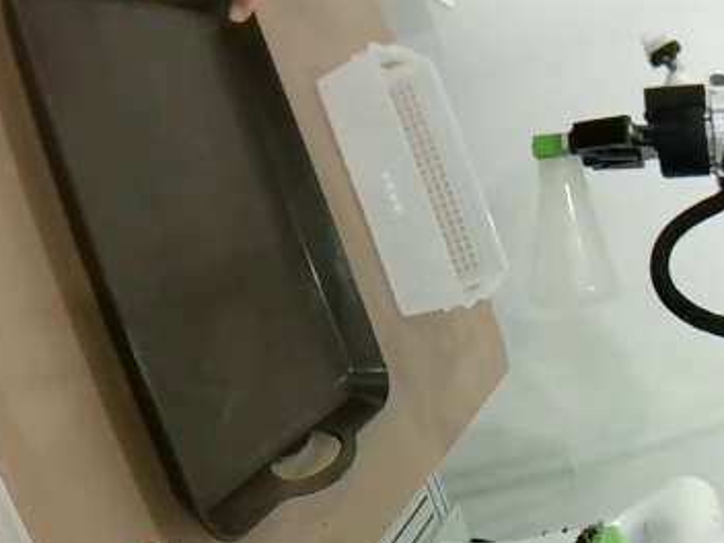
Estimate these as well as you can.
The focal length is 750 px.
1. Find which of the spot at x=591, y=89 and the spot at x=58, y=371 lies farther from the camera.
The spot at x=591, y=89
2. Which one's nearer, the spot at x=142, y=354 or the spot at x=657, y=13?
The spot at x=142, y=354
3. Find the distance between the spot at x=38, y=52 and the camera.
42.0 centimetres
